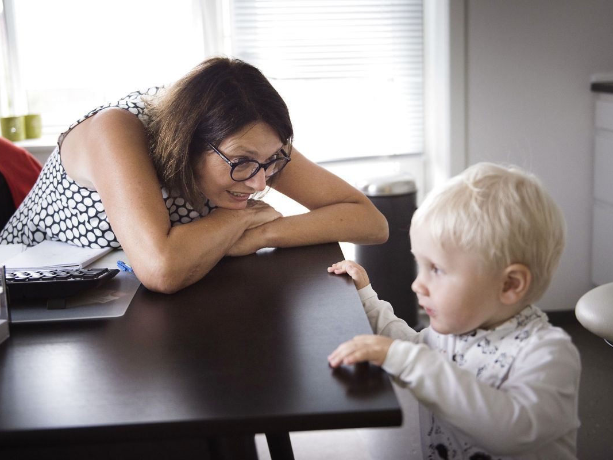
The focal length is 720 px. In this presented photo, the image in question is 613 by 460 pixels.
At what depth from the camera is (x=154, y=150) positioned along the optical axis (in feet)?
5.21

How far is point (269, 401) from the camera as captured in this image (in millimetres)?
853

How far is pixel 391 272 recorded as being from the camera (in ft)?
10.5

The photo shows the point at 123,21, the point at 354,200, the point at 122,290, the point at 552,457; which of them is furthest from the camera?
the point at 123,21

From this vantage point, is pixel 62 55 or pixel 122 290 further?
pixel 62 55

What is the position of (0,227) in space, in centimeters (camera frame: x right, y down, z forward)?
(-90, -1, 210)

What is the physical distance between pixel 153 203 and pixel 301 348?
1.88 feet

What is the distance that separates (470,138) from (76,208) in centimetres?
214

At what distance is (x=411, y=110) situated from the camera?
357cm

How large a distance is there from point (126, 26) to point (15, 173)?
54.6 inches

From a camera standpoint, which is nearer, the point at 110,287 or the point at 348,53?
the point at 110,287

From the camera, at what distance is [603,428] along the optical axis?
8.33ft

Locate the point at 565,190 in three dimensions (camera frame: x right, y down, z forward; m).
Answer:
(1.23, -0.19, 3.44)

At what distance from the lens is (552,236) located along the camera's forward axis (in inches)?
41.5

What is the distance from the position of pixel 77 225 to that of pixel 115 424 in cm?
98

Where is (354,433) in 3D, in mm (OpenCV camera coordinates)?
(170, 727, 2577)

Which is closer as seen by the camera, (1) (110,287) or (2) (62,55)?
(1) (110,287)

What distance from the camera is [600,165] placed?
3348mm

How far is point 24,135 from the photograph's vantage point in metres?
3.24

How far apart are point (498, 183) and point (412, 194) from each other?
85.3 inches

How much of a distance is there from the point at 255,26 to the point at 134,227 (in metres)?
2.12

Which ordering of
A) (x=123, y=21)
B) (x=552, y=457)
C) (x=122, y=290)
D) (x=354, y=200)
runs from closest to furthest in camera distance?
(x=552, y=457) → (x=122, y=290) → (x=354, y=200) → (x=123, y=21)

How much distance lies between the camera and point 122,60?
3.35m
